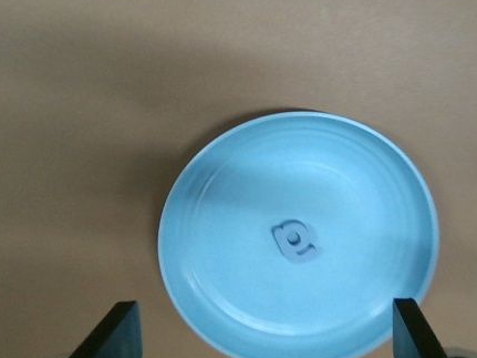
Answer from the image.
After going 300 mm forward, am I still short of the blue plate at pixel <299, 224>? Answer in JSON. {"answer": false}
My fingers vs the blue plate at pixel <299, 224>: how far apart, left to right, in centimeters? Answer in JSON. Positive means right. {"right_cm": 1.5}
